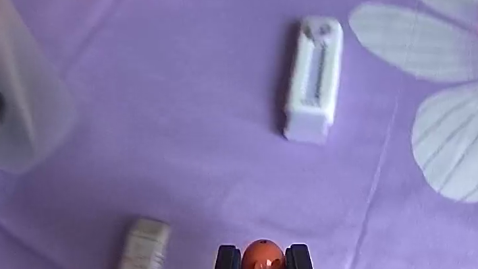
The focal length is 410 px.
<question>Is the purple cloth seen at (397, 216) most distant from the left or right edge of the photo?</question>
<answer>left</answer>
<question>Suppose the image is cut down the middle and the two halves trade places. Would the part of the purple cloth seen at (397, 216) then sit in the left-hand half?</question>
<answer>yes</answer>
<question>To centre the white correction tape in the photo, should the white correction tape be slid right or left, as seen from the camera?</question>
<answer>left</answer>
